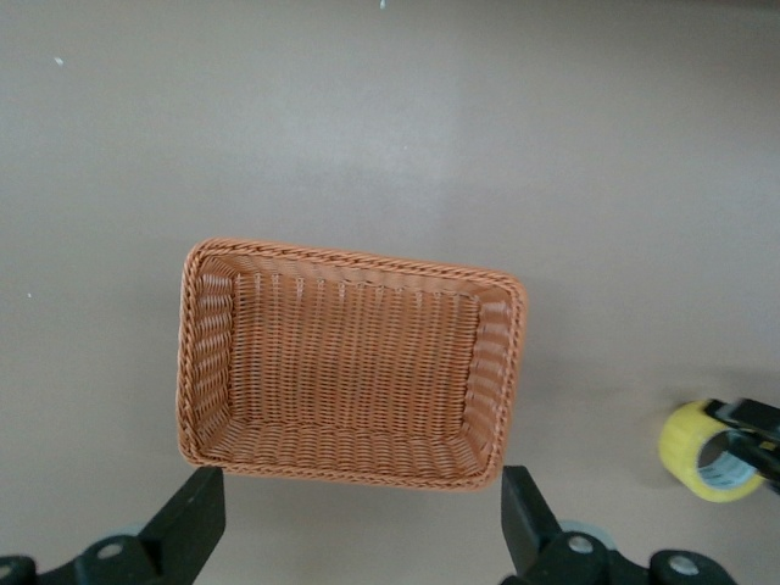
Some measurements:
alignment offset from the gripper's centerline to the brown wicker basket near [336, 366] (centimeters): left by 5.6 / down by 5.0
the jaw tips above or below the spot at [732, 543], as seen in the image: above
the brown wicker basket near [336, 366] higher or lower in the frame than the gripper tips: higher
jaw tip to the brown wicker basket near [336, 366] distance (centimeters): 38.3
